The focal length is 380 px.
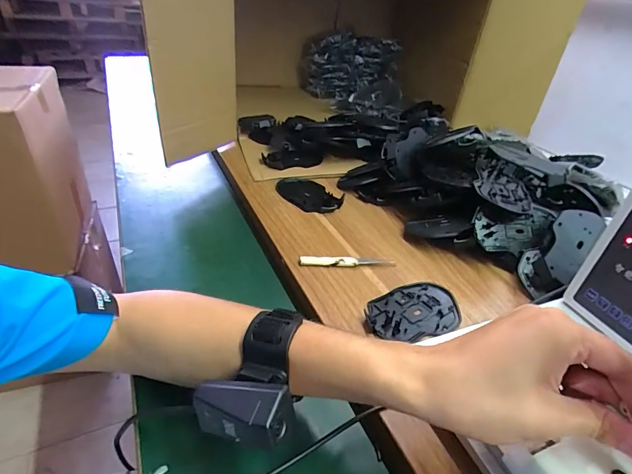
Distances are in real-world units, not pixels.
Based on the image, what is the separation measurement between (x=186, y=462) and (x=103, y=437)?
37.40 inches

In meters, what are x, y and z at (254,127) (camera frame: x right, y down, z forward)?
(-0.127, -0.227, 0.783)

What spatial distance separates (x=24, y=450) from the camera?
101.0 centimetres

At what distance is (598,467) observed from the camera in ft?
0.731

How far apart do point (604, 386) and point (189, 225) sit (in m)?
0.507

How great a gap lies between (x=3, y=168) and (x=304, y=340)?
0.847 meters

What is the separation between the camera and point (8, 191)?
81.4 centimetres

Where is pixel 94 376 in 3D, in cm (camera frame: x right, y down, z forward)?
(-65.5, 41.1, 113.0)

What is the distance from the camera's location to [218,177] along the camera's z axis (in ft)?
2.266

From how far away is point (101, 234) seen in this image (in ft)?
3.988

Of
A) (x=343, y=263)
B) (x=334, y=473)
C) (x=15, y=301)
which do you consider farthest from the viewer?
(x=343, y=263)

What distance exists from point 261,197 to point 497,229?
1.118 ft

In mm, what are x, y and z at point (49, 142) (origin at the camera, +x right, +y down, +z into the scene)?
(-703, -252, 1011)

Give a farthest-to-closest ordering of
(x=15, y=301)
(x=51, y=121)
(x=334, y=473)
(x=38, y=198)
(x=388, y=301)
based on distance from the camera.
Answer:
(x=51, y=121), (x=38, y=198), (x=388, y=301), (x=334, y=473), (x=15, y=301)

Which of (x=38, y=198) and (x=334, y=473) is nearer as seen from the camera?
(x=334, y=473)

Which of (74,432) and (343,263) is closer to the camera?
(343,263)

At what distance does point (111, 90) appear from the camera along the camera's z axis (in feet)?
5.403

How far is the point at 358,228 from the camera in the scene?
0.541 metres

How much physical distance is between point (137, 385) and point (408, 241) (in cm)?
36.5

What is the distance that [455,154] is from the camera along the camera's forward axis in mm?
566

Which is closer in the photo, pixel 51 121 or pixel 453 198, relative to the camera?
pixel 453 198

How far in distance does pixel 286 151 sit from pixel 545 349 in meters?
0.563

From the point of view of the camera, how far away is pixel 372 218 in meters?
0.567
